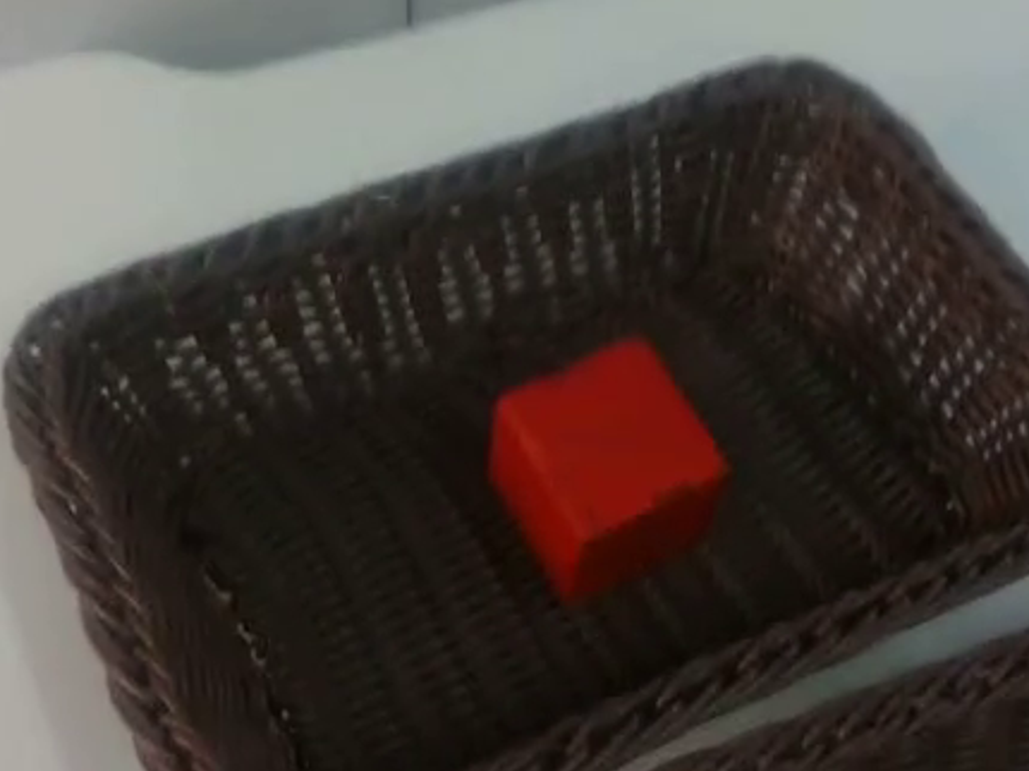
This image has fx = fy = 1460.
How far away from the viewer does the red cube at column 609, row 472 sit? 0.406 metres
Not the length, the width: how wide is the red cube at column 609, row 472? 0.061 metres
